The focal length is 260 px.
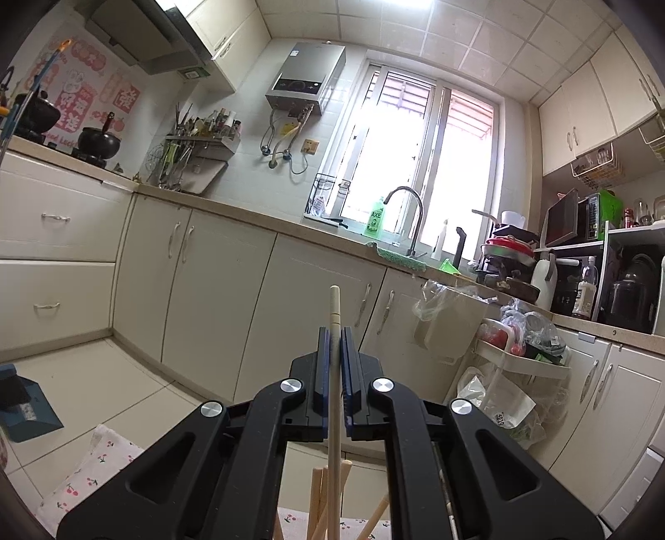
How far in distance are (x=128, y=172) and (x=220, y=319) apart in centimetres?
130.9

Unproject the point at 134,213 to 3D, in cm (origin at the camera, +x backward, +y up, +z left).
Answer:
(-89.4, 25.7, 89.0)

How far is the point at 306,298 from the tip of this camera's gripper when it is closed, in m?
0.70

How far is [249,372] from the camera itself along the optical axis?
2.786 ft

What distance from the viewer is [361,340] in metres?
0.81

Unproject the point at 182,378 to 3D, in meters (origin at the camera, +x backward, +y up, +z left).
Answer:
(-0.883, -0.458, 0.625)

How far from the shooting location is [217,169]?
54.30 inches

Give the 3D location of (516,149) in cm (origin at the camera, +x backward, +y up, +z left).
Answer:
(-127.1, 83.5, -128.4)

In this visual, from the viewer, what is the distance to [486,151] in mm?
1431

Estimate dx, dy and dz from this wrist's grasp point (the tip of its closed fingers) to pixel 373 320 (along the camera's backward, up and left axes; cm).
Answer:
(-67.0, -12.4, -13.5)

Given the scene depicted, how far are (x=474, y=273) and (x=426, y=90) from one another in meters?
1.39

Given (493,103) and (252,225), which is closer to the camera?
(252,225)

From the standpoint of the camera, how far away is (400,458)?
0.161ft

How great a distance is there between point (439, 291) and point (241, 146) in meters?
1.42

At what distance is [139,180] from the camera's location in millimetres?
1256

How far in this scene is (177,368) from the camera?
2.897 feet

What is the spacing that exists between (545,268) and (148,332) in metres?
1.79

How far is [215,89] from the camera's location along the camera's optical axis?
55.23 inches

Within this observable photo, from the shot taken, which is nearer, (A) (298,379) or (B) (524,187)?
(A) (298,379)

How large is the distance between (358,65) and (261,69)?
71.6 centimetres

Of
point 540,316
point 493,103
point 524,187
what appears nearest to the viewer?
point 540,316

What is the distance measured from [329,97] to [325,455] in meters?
1.90

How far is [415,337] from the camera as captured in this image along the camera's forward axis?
2.488 feet

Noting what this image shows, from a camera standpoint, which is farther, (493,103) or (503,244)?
(493,103)

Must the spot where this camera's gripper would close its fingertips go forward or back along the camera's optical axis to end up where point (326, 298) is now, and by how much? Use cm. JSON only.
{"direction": "forward", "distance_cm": 69.0}

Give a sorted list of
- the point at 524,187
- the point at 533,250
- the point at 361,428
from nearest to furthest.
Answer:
the point at 361,428 < the point at 533,250 < the point at 524,187

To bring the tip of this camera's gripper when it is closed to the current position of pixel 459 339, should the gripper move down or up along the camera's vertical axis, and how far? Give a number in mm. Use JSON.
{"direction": "down", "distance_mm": 164}
